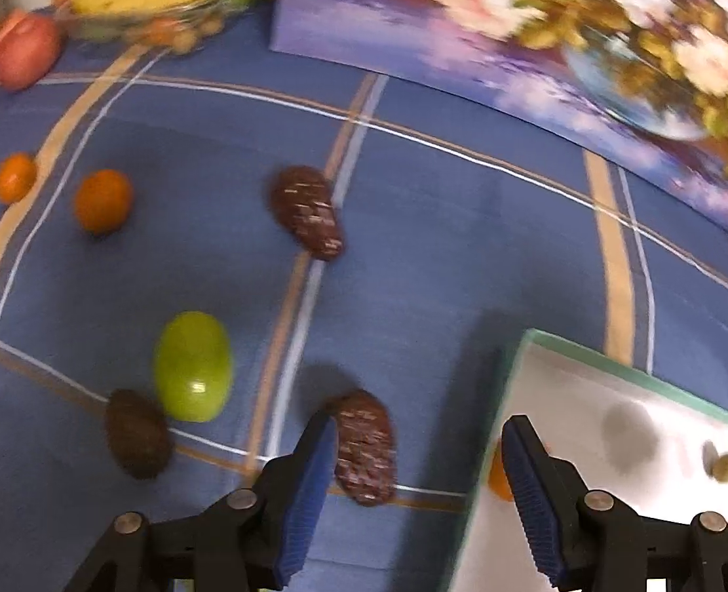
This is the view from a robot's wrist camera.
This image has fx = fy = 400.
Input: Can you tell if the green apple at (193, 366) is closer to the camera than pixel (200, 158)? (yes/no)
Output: Yes.
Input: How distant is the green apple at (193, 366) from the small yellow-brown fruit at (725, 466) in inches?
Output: 14.3 inches.
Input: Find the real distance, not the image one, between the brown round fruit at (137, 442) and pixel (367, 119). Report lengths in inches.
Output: 9.7 inches.
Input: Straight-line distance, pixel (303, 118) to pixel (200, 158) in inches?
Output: 3.0 inches.
